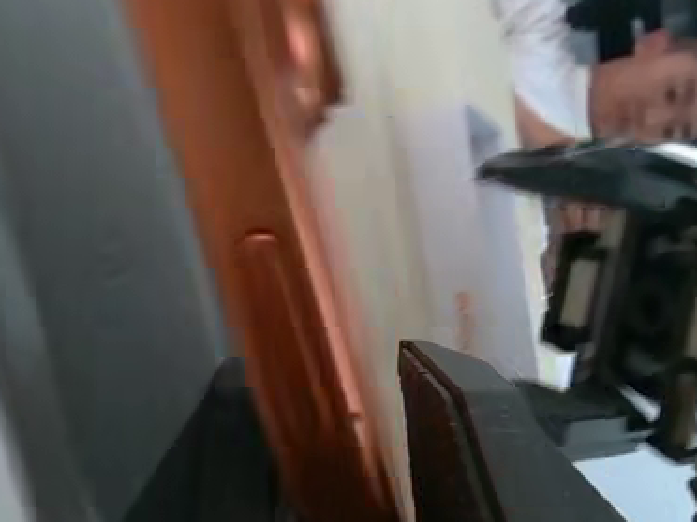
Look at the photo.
Q: Let me know the depth of pixel (x=10, y=167). Reply in plain English.
A: The camera's distance to pixel (x=10, y=167) comes out to 3.8 inches.
Q: So how far away from us is the phone near (x=220, y=131) in this picture? Reply in plain English.
A: Relative to the camera, the phone near (x=220, y=131) sits at a depth of 2.6 inches.
Q: Under 70 inches from the camera, pixel (x=696, y=70)?
A: Yes.
